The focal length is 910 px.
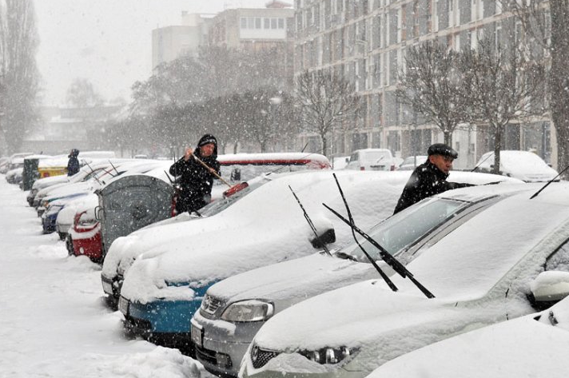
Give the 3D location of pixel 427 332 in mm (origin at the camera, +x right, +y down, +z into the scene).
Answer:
(655, 657, 4176)

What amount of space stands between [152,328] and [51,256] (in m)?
8.11

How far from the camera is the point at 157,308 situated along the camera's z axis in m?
7.14

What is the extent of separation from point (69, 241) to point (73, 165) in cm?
1412

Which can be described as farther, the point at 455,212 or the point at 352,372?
the point at 455,212

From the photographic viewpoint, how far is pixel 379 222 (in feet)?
23.5

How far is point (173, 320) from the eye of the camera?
7.10 m

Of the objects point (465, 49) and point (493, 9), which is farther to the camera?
point (493, 9)

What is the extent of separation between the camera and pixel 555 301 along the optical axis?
3895 millimetres

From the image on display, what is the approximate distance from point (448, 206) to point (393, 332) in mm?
2125

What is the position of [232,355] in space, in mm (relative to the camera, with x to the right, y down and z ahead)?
(-333, 1058, 5775)

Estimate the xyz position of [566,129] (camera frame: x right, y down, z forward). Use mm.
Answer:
(9544, -2031, 30787)

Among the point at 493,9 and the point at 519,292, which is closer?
the point at 519,292

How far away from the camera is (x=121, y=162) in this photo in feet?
79.6

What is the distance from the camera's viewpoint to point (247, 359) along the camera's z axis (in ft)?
15.6

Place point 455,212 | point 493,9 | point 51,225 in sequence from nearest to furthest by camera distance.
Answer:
point 455,212, point 51,225, point 493,9

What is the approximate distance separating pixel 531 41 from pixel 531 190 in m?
31.9

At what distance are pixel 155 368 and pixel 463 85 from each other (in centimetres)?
2921

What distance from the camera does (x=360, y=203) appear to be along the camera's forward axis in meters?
7.83

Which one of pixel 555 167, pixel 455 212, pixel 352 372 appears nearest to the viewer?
pixel 352 372

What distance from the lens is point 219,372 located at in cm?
588

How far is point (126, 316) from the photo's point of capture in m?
7.63

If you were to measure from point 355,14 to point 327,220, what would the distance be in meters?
63.3
